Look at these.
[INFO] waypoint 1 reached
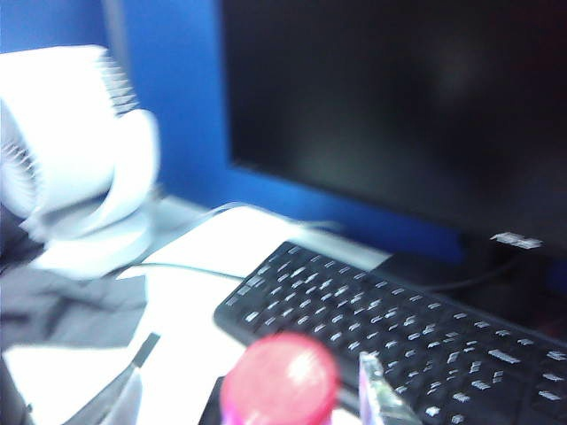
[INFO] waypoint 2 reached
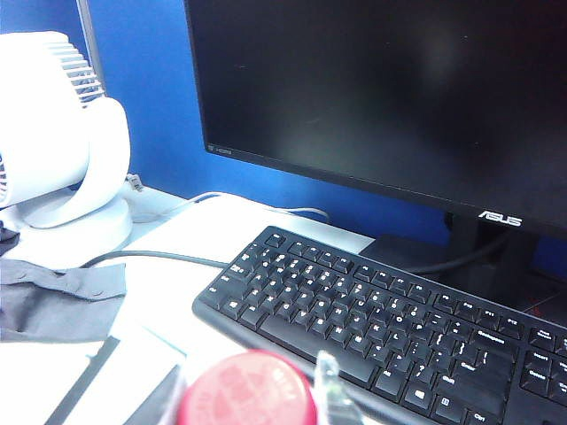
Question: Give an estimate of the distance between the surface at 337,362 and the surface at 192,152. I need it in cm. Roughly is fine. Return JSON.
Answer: {"answer_cm": 45}

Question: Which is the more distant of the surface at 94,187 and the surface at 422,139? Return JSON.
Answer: {"answer": "surface at 94,187"}

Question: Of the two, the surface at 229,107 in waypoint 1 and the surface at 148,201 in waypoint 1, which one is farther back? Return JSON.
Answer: {"answer": "surface at 148,201 in waypoint 1"}

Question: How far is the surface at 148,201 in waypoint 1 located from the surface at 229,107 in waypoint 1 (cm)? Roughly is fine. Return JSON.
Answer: {"answer_cm": 40}

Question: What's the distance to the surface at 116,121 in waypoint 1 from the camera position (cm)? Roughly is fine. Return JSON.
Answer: {"answer_cm": 51}

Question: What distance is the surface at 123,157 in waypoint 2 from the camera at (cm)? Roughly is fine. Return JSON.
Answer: {"answer_cm": 53}

